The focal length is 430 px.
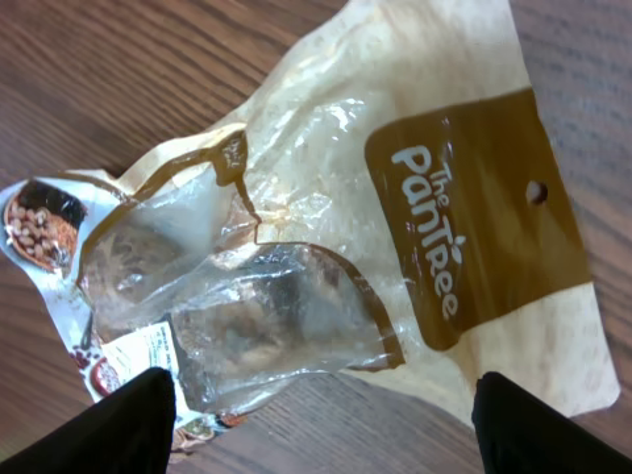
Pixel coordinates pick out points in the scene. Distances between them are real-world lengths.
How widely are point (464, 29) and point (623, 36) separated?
49 mm

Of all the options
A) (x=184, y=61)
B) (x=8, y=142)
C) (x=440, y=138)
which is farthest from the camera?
(x=8, y=142)

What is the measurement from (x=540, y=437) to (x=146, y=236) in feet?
0.479

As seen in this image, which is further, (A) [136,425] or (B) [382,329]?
(B) [382,329]

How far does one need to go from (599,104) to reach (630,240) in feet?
0.154

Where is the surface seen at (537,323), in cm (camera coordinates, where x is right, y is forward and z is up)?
(8.2, 15.6, -3.2)

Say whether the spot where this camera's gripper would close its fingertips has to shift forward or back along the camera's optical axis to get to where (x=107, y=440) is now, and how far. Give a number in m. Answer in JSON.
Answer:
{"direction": "back", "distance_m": 0.026}

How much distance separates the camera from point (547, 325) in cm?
15.5

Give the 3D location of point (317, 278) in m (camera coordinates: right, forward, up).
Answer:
(0.001, 0.153, -0.015)

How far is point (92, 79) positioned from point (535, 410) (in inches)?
8.28

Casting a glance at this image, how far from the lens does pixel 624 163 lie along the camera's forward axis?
0.451 ft

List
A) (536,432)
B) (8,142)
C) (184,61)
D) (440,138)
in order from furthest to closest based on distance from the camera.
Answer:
1. (8,142)
2. (184,61)
3. (440,138)
4. (536,432)

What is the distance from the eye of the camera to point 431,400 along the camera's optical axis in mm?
173

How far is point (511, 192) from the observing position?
0.482 feet

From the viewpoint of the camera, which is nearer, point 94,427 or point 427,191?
point 94,427

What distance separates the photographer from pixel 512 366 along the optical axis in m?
0.161

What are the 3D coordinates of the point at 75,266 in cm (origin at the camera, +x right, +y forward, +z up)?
(-10.2, 18.3, -1.3)

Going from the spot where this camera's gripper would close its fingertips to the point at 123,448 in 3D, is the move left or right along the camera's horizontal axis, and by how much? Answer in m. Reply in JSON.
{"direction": "left", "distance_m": 0.036}

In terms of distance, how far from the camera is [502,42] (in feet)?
0.461

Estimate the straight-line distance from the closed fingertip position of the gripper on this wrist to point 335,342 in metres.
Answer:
0.061

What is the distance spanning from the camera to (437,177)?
14.5 centimetres

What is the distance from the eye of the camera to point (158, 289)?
16.6cm

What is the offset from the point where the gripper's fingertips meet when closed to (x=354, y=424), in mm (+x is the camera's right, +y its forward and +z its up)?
(15, 95, -49)

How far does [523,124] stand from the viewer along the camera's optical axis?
143mm

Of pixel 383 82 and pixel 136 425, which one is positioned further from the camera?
pixel 383 82

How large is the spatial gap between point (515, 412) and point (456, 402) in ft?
0.335

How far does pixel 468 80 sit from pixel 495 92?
0.010m
